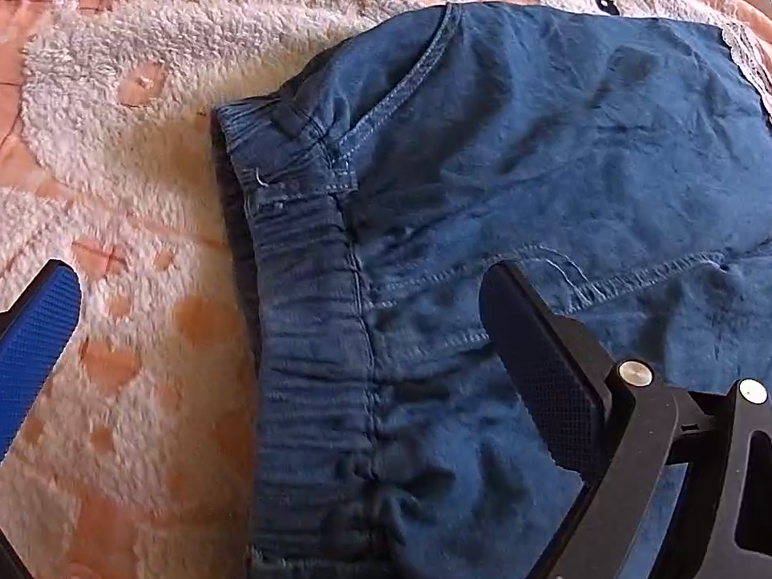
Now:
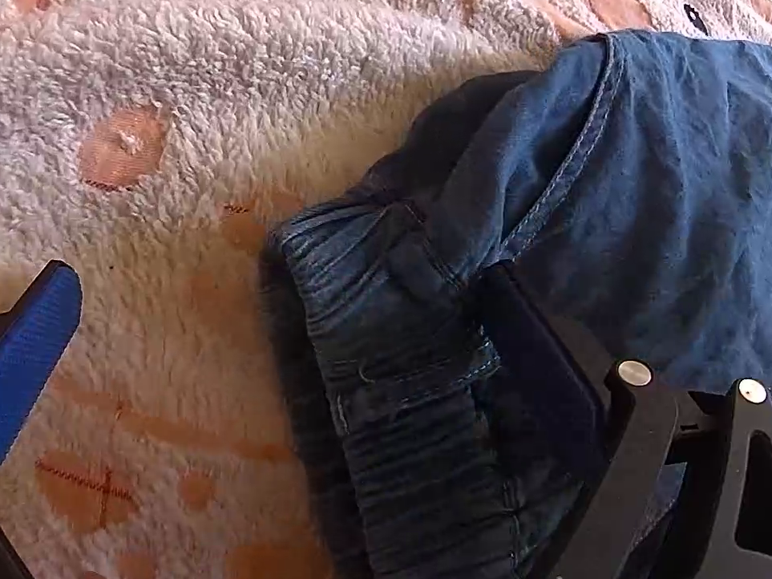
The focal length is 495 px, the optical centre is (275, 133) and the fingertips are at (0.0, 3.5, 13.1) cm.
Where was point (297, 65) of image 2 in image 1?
[239, 37]
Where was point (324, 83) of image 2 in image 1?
[256, 47]
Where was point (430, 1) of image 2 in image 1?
[333, 1]
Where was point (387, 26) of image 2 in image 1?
[296, 15]
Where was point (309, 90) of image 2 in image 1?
[248, 52]
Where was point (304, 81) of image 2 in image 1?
[244, 47]
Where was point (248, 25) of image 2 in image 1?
[210, 16]
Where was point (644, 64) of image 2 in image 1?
[485, 20]
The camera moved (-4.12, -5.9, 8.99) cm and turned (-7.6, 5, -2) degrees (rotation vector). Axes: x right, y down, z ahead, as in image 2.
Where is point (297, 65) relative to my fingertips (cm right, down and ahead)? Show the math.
Match in image 1: (239, 37)
Lens distortion: small
With the camera's turn undone = (239, 37) rotated by (7.6, -5, 2) degrees = (198, -37)
Shift in y = -37 − 65 = -102 px
Pixels from centre = -37 − 133 = -170 px
Depth = (focal length × move down − pixels from centre × move ahead) / shift = (495 × (-5.9) − (-170) × 8.99) / (-102) = (-2920.5 − (-1528.3)) / (-102) = -1392.2 / (-102) = 13.6 cm
Right of the camera = (x − centre x) × depth / focal length = (297 − 275) × 13.6 / 495 = 0.6 cm
Down from the camera = (y − centre y) × depth / focal length = (65 − 133) × 13.6 / 495 = -1.9 cm
Offset = (right, down, depth) − fingertips = (0.6, -1.9, 13.6) − (0.0, 3.5, 13.1) = (0.6, -5.4, 0.5) cm
Would closing now pinch that exact spot? no
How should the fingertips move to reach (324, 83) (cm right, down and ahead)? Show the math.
Match in image 1: (256, 47)
Lens distortion: small
With the camera's turn undone = (256, 47) rotated by (7.6, -5, 2) degrees = (215, -25)
Shift in x = 215 − 324 = -109 px
Pixels from centre = 215 − 275 = -60 px
Depth = (focal length × move right − pixels from centre × move ahead) / shift = (495 × (-4.12) − (-60) × 8.99) / (-109) = (-2039.4 − (-539.4)) / (-109) = -1500 / (-109) = 13.8 cm
Right of the camera = (x − centre x) × depth / focal length = (324 − 275) × 13.8 / 495 = 1.4 cm
Down from the camera = (y − centre y) × depth / focal length = (83 − 133) × 13.8 / 495 = -1.4 cm
Offset = (right, down, depth) − fingertips = (1.4, -1.4, 13.8) − (0.0, 3.5, 13.1) = (1.4, -4.9, 0.7) cm
Would closing now pinch that exact spot? no
